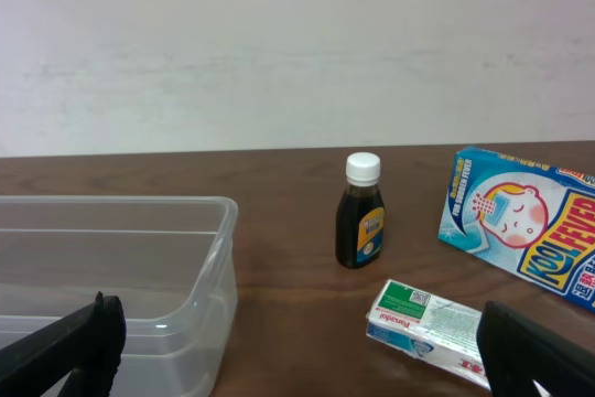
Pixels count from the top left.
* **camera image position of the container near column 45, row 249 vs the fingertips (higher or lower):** Higher
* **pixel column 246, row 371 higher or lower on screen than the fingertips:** Lower
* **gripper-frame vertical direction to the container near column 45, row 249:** Down
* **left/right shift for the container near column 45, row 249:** Left: 24 centimeters
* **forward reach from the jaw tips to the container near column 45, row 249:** 21 centimeters
